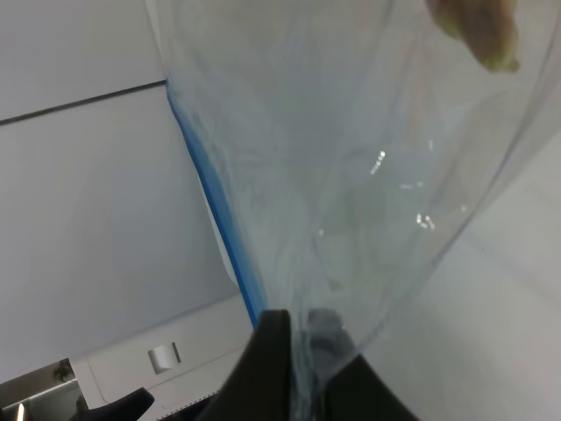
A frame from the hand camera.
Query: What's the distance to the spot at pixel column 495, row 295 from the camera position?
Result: 306 millimeters
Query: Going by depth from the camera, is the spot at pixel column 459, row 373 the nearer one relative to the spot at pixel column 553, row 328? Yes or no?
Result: No
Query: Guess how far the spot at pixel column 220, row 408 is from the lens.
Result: 80 millimeters
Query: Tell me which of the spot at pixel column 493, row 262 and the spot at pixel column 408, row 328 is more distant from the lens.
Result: The spot at pixel column 408, row 328
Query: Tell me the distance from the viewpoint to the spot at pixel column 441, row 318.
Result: 366 millimeters
